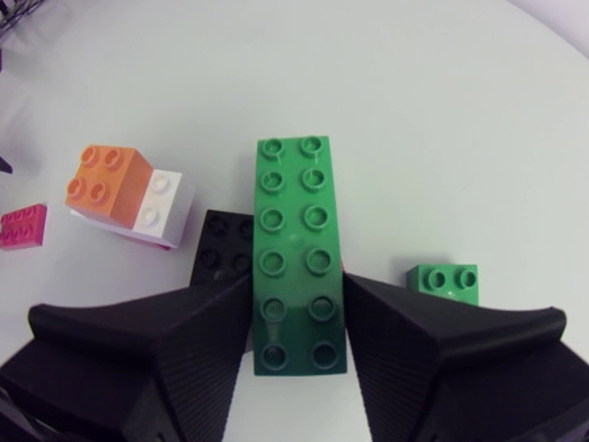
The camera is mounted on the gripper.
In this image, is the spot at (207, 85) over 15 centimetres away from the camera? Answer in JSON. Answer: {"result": true}
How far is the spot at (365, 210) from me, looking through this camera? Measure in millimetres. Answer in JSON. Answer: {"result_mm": 155}
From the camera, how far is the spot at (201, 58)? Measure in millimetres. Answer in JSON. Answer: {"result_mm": 207}
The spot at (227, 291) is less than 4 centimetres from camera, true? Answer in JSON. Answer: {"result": false}
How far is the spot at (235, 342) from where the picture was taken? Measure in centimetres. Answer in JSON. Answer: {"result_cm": 8.2}
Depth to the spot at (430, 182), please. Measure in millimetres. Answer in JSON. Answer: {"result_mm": 157}
